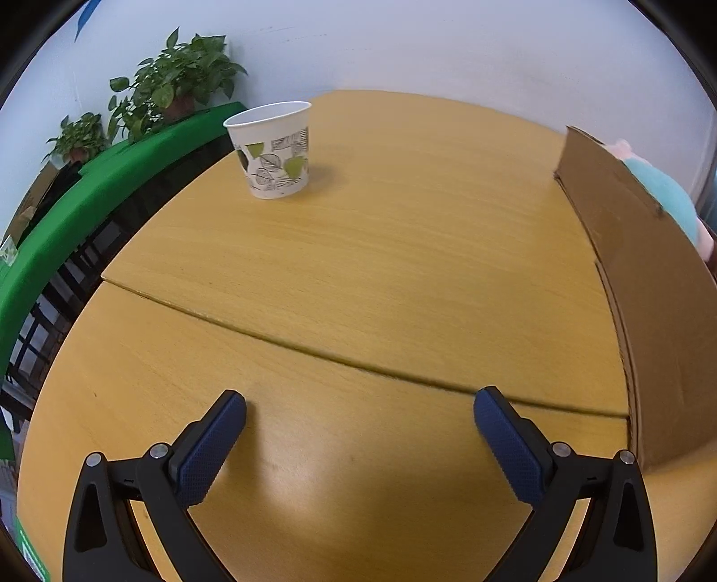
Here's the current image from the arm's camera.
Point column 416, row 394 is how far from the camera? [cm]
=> Roughly 11.6 centimetres
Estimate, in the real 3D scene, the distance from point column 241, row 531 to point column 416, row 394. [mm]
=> Roughly 100 millimetres
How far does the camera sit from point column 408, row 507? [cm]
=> Roughly 8.7 centimetres
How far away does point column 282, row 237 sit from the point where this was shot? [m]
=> Roughly 0.181 metres
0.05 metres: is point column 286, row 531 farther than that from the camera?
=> Yep
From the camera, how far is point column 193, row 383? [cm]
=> Roughly 11.9 centimetres
